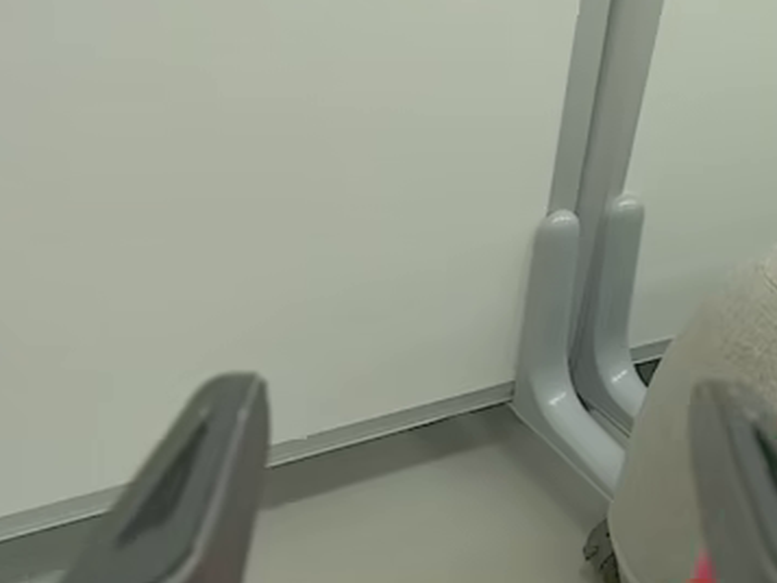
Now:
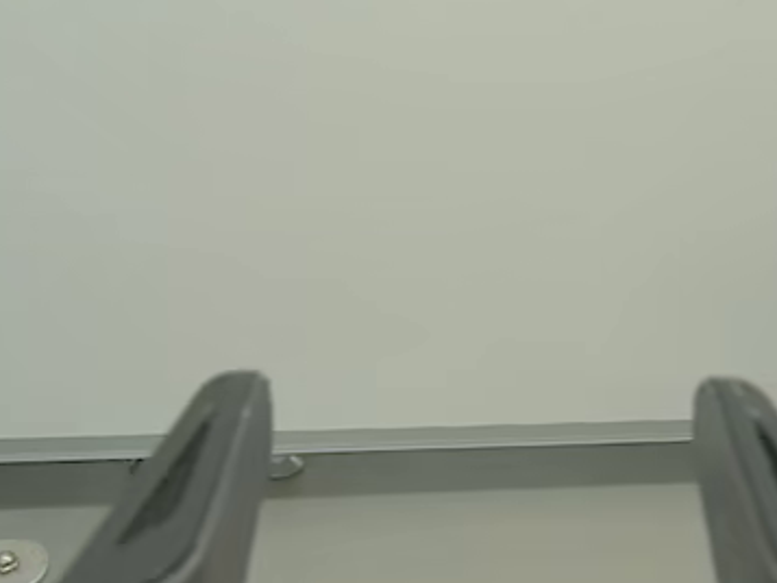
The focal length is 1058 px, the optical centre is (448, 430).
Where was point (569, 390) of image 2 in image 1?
[94, 446]
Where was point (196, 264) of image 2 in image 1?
out of view
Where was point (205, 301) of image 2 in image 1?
out of view
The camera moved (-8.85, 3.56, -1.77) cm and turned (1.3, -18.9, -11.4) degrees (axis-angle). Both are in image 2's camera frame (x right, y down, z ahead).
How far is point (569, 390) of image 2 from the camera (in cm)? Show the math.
Same point in image 1: (94, 446)
Lens distortion: small
Without the rotation = (94, 446) rotated by (-1.3, 18.9, 11.4) degrees = (454, 436)
Parallax in x = 454 - 569 = -115 px
Pixels from centre = 454 - 448 = 6 px
Depth = (focal length * move right - pixels from centre * move ahead) / parallax = (1058 * (-8.85) - 6 * (-1.77)) / (-115) = (-9363.3 - (-10.62)) / (-115) = -9352.68 / (-115) = 81.3 cm
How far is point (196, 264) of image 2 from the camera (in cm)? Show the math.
Same point in image 1: out of view, so can't triangulate
Depth ~ 70.4 cm
